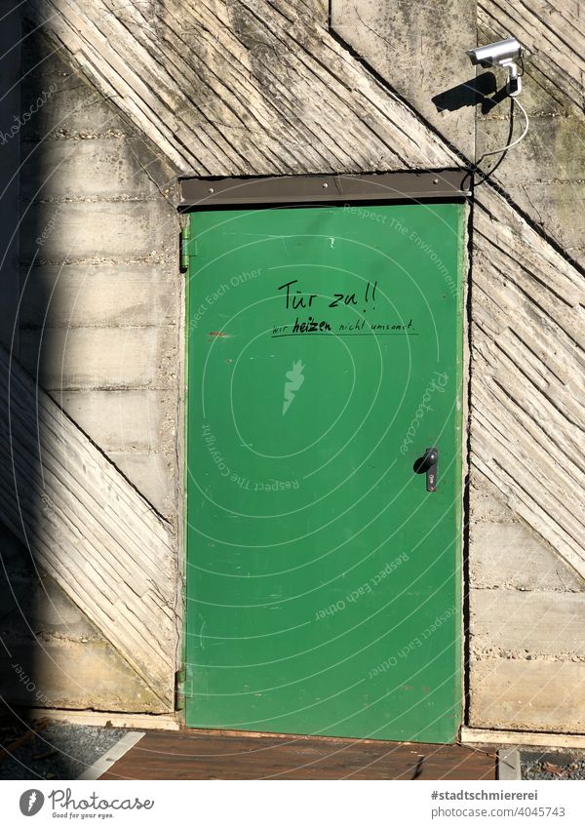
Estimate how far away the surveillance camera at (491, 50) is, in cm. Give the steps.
Edges: (471, 60), (521, 46)
Real span ≈ 25.2 cm
Span in pixels = √((521 − 471)² + (60 − 46)²) = 52 px
Focal length ≈ 890 px
Distance = focal length × real span / span in pixels = 890 × 25.2 / 52 = 431.3 cm
